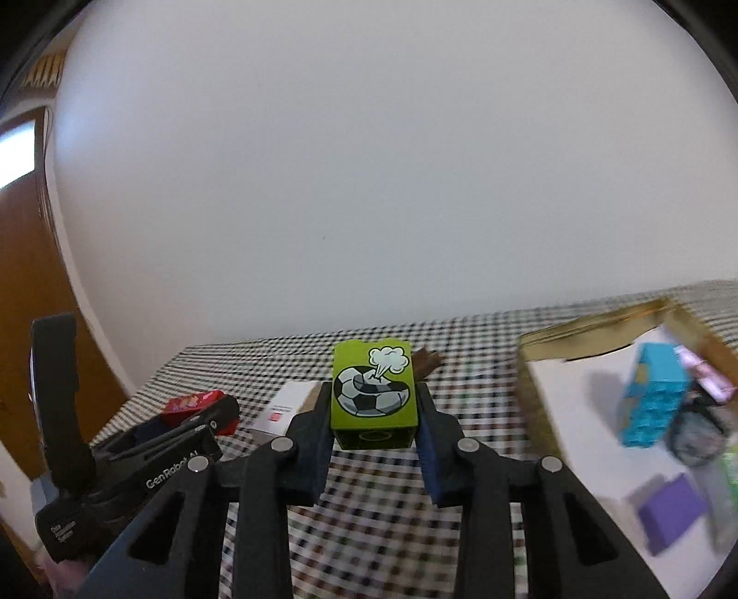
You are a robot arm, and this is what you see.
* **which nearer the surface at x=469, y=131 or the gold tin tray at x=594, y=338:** gold tin tray at x=594, y=338
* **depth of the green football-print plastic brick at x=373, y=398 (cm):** 9.9
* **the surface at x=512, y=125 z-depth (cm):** 24.6
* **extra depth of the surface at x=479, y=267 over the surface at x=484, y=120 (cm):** 8.9
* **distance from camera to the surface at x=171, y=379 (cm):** 44.8
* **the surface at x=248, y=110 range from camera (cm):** 31.3
